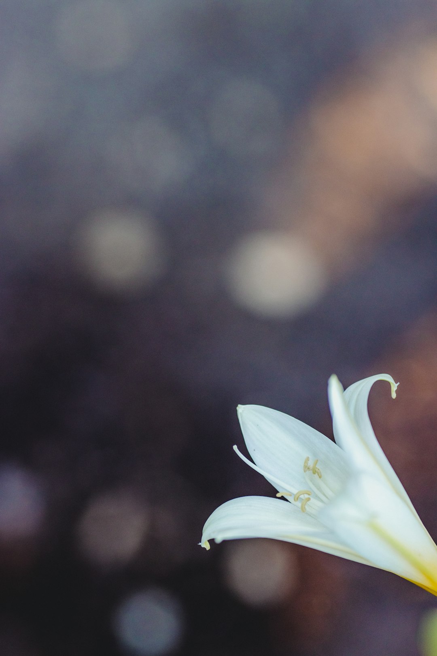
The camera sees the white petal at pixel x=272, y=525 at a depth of 25 cm.
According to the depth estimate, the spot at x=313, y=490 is 29 cm from the camera.
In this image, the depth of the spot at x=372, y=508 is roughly 24 cm.
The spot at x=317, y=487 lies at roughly 29 cm from the camera.
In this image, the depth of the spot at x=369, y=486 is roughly 24 cm.
